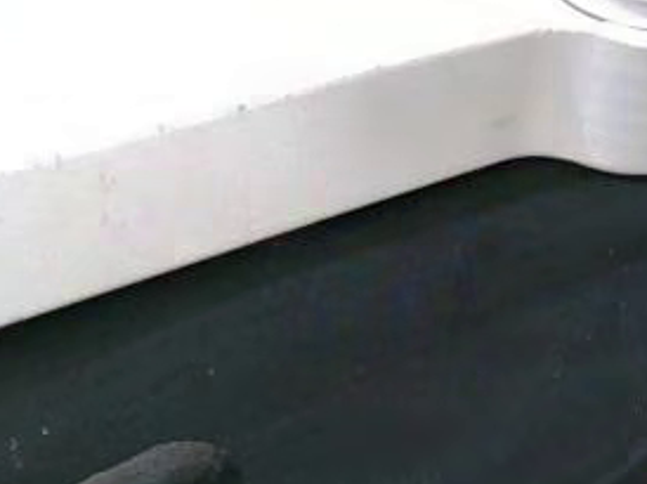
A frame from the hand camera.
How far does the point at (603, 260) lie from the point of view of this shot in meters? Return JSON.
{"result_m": 0.243}
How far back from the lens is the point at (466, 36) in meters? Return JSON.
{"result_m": 0.247}
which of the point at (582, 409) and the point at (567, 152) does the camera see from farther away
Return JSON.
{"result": "point at (567, 152)"}
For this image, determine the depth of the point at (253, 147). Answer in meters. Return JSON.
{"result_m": 0.236}
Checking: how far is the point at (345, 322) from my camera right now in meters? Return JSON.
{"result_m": 0.234}
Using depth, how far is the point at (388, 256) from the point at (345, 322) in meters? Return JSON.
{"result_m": 0.023}
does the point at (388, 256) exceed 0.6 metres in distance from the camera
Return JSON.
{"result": false}
